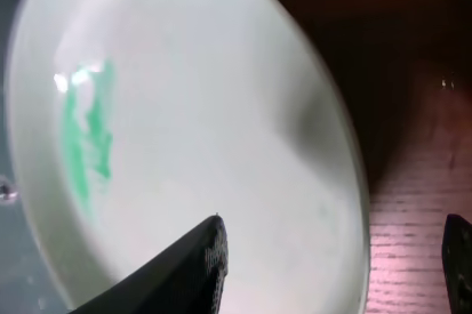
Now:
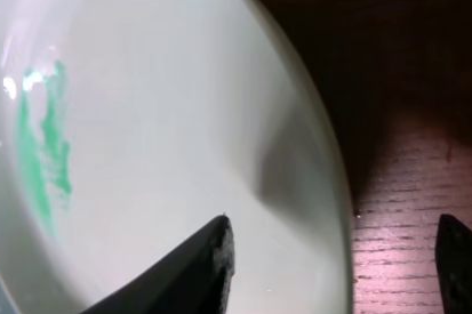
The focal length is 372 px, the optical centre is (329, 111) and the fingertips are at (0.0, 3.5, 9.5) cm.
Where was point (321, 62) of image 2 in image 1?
[344, 76]
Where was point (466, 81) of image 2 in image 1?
[471, 101]
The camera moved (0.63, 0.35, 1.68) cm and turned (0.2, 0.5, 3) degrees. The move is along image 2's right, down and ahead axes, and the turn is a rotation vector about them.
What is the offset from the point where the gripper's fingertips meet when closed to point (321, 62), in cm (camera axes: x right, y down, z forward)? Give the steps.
In image 1: (344, 76)
Lens distortion: small
With the camera's turn undone = (344, 76) rotated by (-0.2, -0.5, -3) degrees = (339, 77)
Disparity in x = 339 - 321 = 18 px
Pixels from centre = 339 - 329 = 10 px
Depth = (focal length * move right - pixels from centre * move ahead) / disparity = (372 * 0.63 - 10 * 1.68) / 18 = (234.36 - 16.8) / 18 = 217.56 / 18 = 12.1 cm
Right of the camera = (x - centre x) * depth / focal length = (321 - 329) * 12.1 / 372 = -0.3 cm
Down from the camera = (y - centre y) * depth / focal length = (62 - 111) * 12.1 / 372 = -1.6 cm
Offset = (right, down, depth) - fingertips = (-0.3, -1.6, 12.1) - (0.0, 3.5, 9.5) = (-0.3, -5.1, 2.6) cm
Between the fingers? no
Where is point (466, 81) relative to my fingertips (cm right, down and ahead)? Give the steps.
In image 1: (471, 101)
Lens distortion: small
With the camera's turn undone = (471, 101) rotated by (-0.2, -0.5, -3) degrees = (467, 95)
Disparity in y = 95 - 81 = 14 px
Pixels from centre = 95 - 111 = -16 px
Depth = (focal length * move down - pixels from centre * move ahead) / disparity = (372 * 0.35 - (-16) * 1.68) / 14 = (130.2 - (-26.88)) / 14 = 157.08 / 14 = 11.2 cm
Right of the camera = (x - centre x) * depth / focal length = (466 - 329) * 11.2 / 372 = 4.1 cm
Down from the camera = (y - centre y) * depth / focal length = (81 - 111) * 11.2 / 372 = -0.9 cm
Offset = (right, down, depth) - fingertips = (4.1, -0.9, 11.2) - (0.0, 3.5, 9.5) = (4.1, -4.4, 1.7) cm
Between the fingers? no
